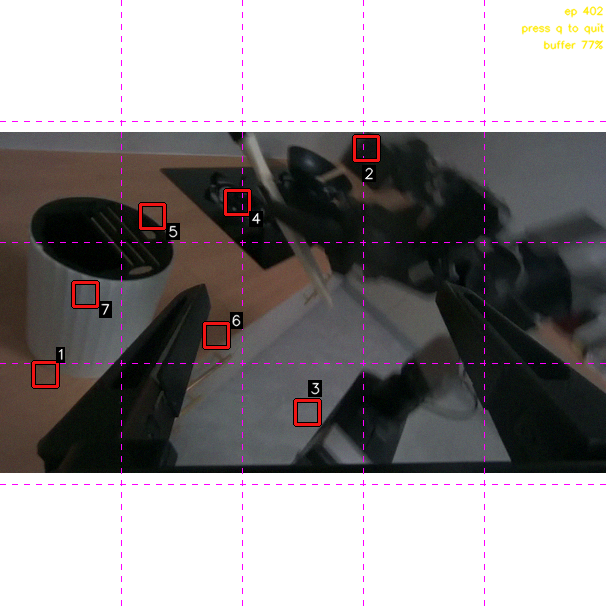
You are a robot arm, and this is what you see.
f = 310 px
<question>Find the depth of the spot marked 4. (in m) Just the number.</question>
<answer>0.943</answer>
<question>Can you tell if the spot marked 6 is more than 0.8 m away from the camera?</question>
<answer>nope</answer>
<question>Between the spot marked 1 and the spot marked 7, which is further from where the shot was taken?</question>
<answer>spot marked 1</answer>
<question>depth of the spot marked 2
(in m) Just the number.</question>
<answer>1.873</answer>
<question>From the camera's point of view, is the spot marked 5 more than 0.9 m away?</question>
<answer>nope</answer>
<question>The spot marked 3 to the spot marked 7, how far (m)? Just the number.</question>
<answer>1.457</answer>
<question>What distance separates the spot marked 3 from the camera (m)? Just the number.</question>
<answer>1.625</answer>
